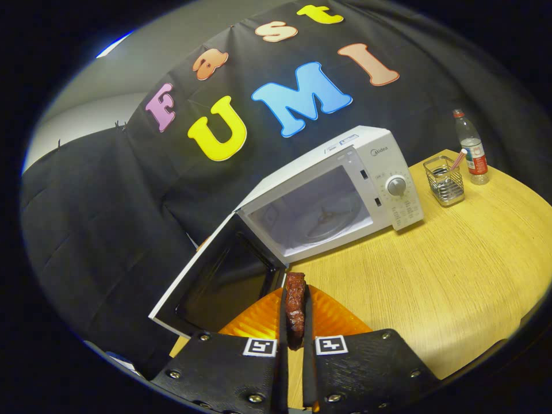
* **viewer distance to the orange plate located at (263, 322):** 85 mm
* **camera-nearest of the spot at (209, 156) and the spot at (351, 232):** the spot at (351, 232)
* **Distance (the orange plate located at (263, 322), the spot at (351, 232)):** 381 mm
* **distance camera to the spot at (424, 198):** 381 mm
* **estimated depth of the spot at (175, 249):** 950 mm
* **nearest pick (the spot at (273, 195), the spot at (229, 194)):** the spot at (273, 195)
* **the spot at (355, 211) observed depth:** 469 mm
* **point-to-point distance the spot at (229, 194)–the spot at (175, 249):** 490 mm
